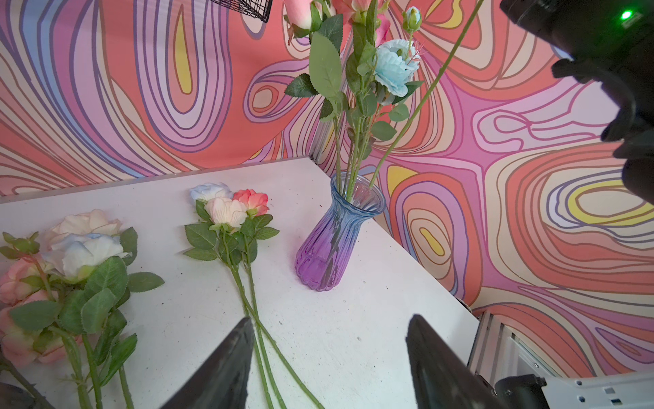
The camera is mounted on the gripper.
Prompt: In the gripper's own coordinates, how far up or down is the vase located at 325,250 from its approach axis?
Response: 17.3 centimetres down

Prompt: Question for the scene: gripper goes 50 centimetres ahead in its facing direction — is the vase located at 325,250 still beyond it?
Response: no

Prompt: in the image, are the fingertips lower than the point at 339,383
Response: no

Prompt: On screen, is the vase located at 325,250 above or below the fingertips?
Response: above

